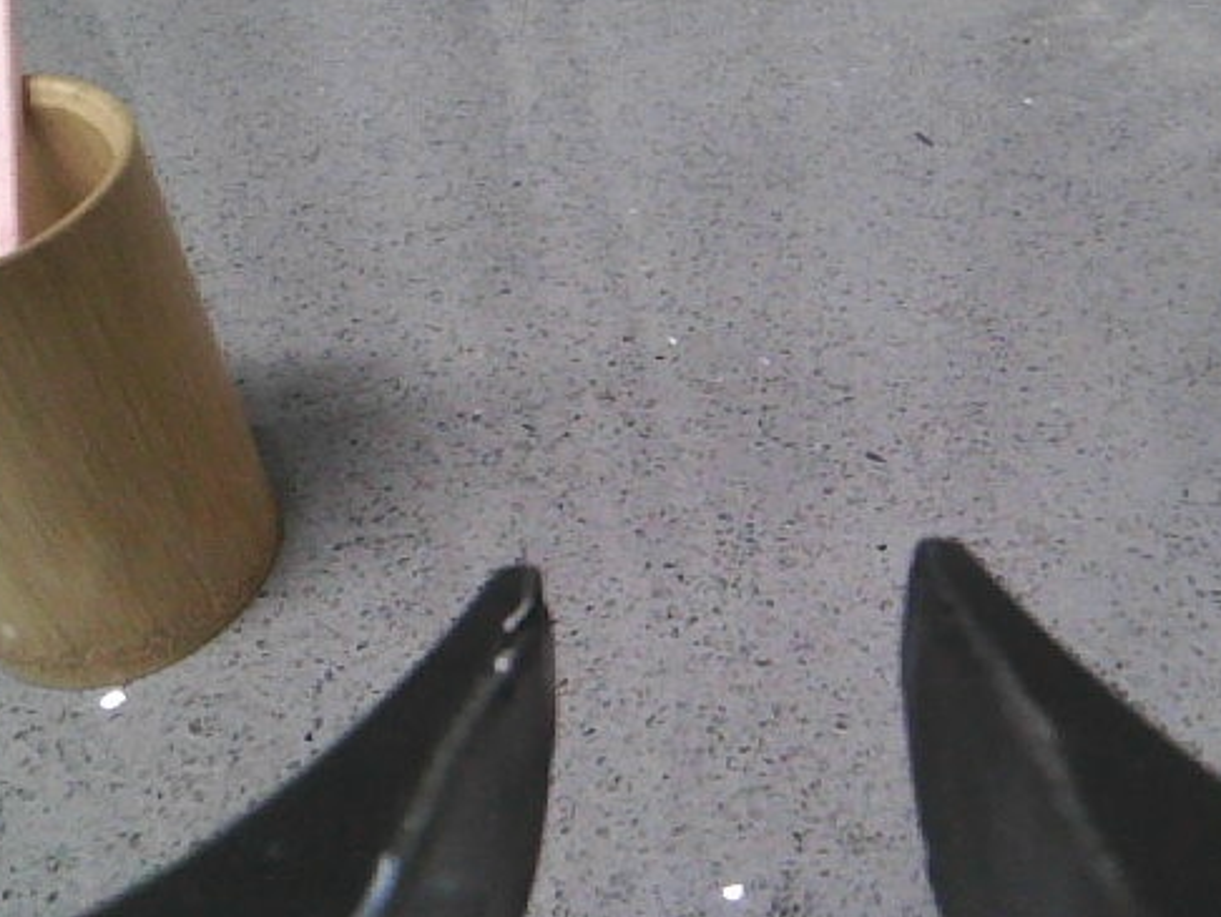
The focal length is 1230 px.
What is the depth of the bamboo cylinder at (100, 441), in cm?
29.8
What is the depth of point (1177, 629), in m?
0.32
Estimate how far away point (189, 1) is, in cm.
58.1
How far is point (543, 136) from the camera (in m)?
0.50
